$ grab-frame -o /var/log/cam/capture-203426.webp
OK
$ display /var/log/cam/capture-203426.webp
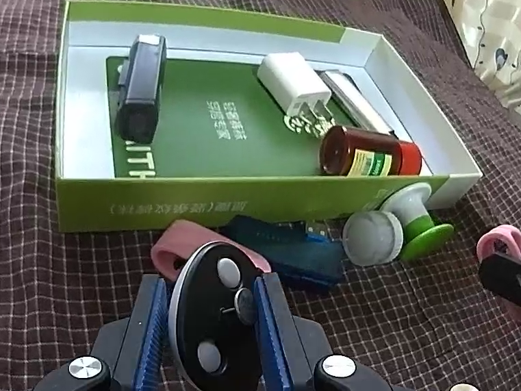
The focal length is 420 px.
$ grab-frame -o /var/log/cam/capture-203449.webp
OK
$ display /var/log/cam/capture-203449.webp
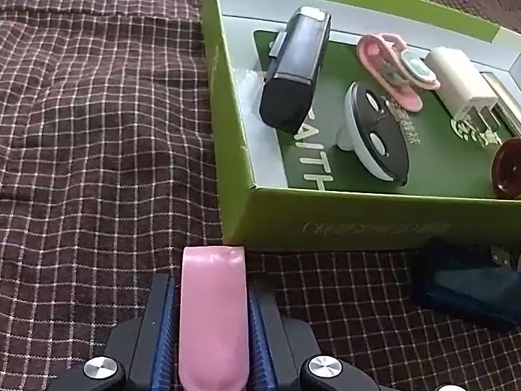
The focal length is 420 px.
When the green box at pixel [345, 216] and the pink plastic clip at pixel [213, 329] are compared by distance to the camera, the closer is the pink plastic clip.
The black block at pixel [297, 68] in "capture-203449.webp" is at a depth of 6.1 inches.
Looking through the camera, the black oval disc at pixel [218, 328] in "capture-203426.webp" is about 4.3 inches away.
